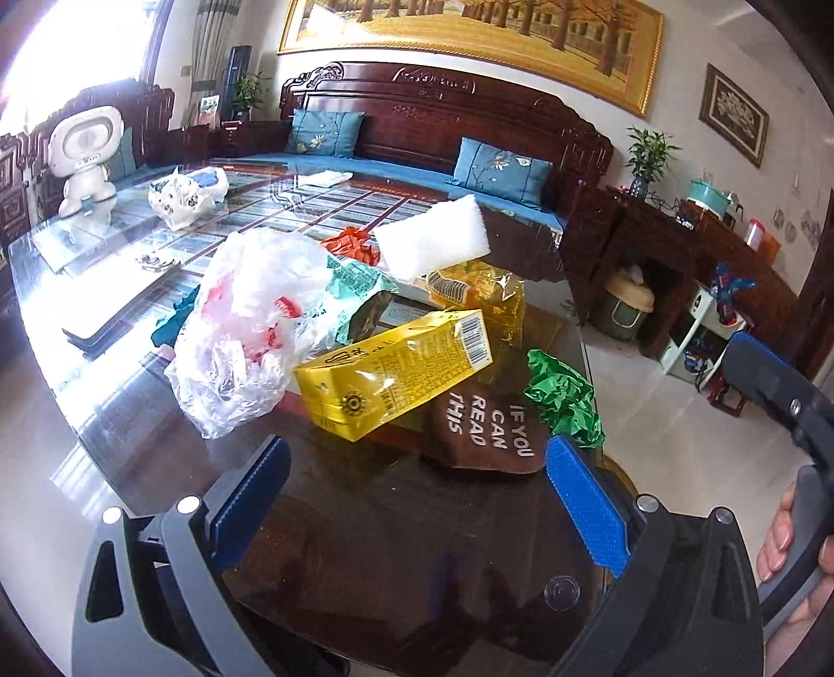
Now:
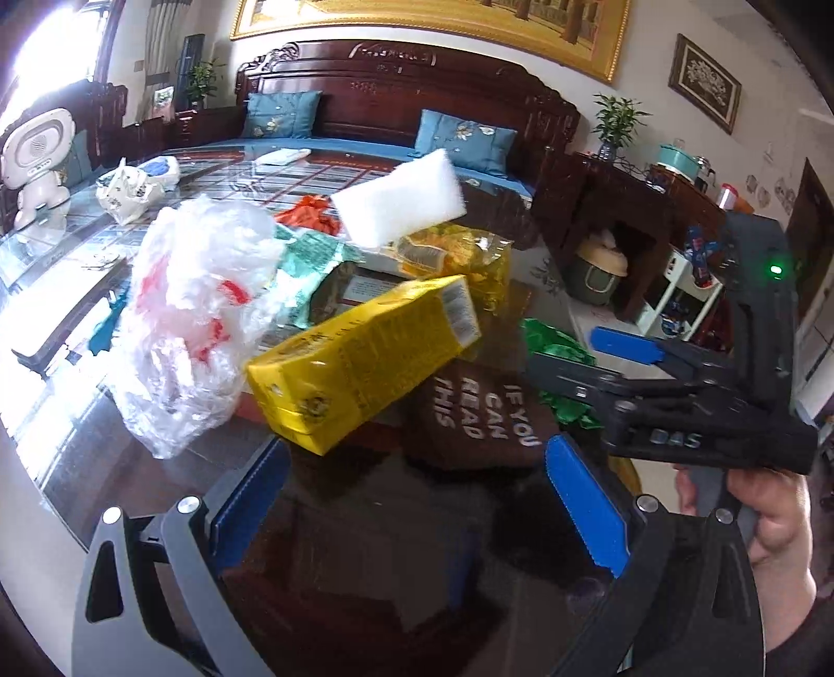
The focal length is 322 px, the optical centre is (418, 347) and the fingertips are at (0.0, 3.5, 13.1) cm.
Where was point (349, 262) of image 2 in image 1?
[386, 291]
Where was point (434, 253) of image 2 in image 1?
[460, 287]
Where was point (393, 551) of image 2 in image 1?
[403, 528]
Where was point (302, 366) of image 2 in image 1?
[348, 372]
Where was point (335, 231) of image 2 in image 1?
[375, 261]
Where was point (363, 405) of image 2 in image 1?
[390, 407]
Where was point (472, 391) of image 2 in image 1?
[480, 407]
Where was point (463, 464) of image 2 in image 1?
[468, 465]
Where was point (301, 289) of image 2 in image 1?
[343, 310]
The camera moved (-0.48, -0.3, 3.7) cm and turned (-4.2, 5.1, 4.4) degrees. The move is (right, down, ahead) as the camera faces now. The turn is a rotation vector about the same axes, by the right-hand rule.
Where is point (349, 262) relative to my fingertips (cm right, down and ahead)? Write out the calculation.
Same point in image 1: (386, 291)
Lens distortion: small
With the camera's turn undone = (386, 291) rotated by (4.2, -5.1, -4.4) degrees = (351, 269)
Shift in y = 269 - 262 = 7 px, too small to triangulate
Depth by eye ≈ 19.0 cm
Right of the camera ≈ -4.2 cm
Down from the camera ≈ -5.2 cm
Offset = (right, down, depth) - fingertips = (-4.2, -5.2, 19.0) - (0.0, 3.5, 13.1) = (-4.2, -8.7, 5.9) cm
Between the fingers? no
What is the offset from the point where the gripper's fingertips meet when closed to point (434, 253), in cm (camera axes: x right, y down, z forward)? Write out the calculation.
Same point in image 1: (460, 287)
Lens distortion: small
With the camera's turn undone = (460, 287) rotated by (4.2, -5.1, -4.4) degrees = (426, 261)
Shift in x = 426 - 434 = -8 px, too small to triangulate
Depth by eye ≈ 24.4 cm
Right of the camera ≈ 1.3 cm
Down from the camera ≈ -7.4 cm
Offset = (right, down, depth) - fingertips = (1.3, -7.4, 24.4) - (0.0, 3.5, 13.1) = (1.3, -10.9, 11.3) cm
Between the fingers? no
